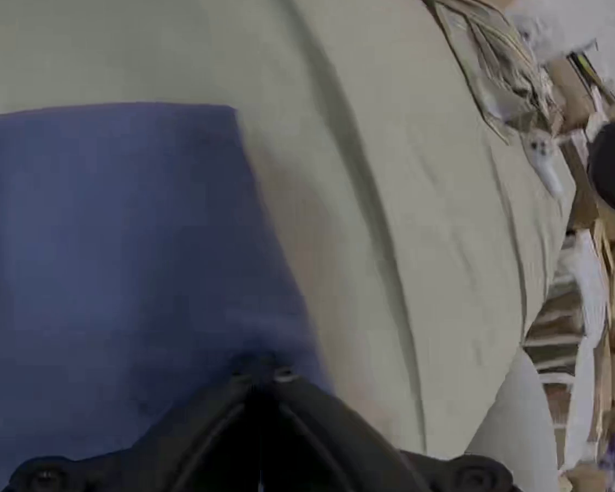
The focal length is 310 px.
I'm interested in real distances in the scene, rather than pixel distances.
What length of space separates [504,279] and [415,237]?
5.36 inches

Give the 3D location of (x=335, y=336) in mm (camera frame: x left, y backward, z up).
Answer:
(-15, -158, -47)

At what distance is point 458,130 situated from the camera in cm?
30.8

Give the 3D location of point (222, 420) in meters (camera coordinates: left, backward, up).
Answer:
(0.021, -0.071, -0.046)

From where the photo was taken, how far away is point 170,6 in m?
0.164

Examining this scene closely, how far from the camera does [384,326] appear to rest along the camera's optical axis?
0.577ft

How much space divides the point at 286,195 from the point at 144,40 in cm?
13.5

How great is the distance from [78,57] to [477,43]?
0.620 m

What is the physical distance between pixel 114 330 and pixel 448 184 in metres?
0.266

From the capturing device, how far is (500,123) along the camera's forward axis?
393mm

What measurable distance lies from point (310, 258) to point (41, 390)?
0.139 meters

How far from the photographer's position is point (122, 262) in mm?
107

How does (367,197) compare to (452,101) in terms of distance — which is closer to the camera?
(367,197)

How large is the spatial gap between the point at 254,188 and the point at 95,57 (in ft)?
0.410

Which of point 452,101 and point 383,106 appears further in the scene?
point 452,101

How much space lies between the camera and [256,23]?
0.647 feet

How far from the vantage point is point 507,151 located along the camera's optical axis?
1.259ft

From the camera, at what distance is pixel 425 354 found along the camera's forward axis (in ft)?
0.616

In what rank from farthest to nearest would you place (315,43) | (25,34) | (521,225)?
(521,225)
(315,43)
(25,34)

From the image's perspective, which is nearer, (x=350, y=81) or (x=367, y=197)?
(x=367, y=197)

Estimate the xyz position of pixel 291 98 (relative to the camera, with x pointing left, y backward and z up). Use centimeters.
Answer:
(0.8, -18.7, 9.6)

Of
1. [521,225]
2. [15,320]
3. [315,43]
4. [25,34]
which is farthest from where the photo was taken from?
[521,225]

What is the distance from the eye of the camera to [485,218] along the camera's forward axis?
0.275 metres
